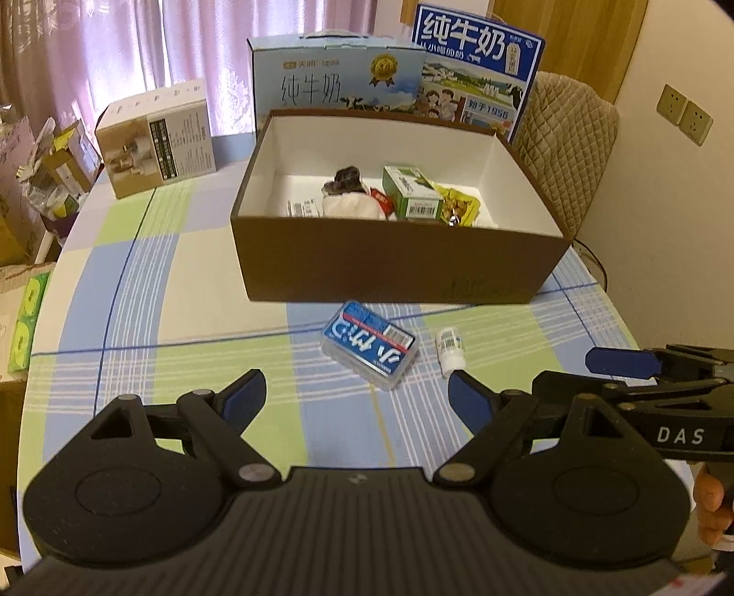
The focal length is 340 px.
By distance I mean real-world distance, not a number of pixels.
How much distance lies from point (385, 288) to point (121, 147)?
0.438m

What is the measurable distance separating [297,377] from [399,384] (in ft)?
0.324

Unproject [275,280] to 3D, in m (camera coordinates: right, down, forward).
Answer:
(-0.083, -0.012, 0.334)

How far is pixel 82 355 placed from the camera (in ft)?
0.951

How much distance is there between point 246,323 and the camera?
0.346m

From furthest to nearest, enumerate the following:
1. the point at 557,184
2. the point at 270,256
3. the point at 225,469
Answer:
the point at 557,184 → the point at 270,256 → the point at 225,469

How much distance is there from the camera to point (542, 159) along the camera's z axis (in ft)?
2.288

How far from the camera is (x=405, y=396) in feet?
1.029

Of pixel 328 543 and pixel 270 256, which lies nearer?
pixel 328 543

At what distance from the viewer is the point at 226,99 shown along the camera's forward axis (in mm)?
1217

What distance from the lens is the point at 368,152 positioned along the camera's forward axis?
482mm

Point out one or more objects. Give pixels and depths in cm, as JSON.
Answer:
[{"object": "box", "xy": [395, 271], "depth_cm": 33.3}]

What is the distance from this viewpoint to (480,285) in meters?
0.359

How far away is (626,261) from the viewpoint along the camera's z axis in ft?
2.527

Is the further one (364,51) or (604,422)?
(364,51)

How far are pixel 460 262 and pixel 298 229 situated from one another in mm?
160

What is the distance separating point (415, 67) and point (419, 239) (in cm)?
35.9

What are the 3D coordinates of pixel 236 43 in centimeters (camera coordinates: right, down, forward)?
(-48.8, -100.0, 104.5)
